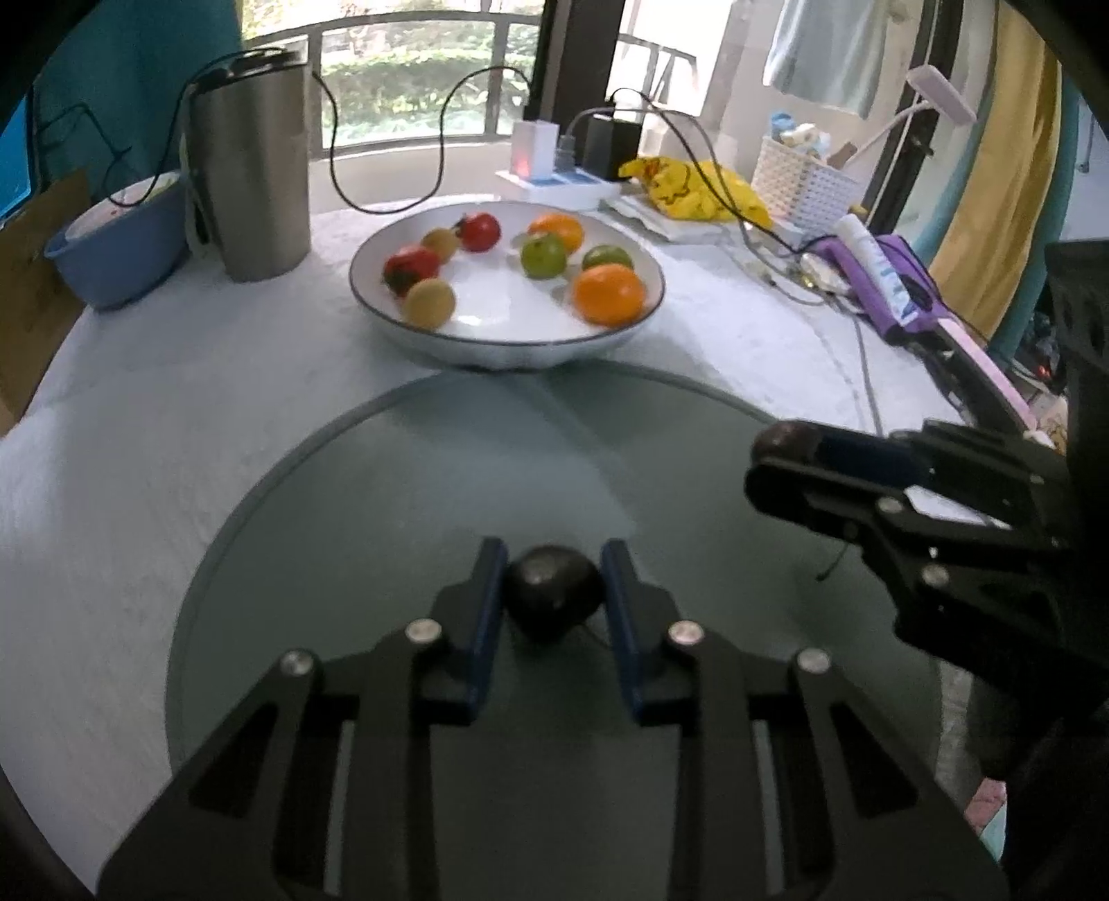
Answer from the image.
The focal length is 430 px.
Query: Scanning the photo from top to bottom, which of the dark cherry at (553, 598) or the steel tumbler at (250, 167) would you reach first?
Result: the steel tumbler
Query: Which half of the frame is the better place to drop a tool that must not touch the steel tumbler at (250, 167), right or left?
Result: right
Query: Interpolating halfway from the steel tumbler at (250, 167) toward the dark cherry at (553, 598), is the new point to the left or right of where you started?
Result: right
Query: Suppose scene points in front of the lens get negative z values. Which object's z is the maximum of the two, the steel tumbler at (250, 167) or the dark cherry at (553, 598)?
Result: the dark cherry
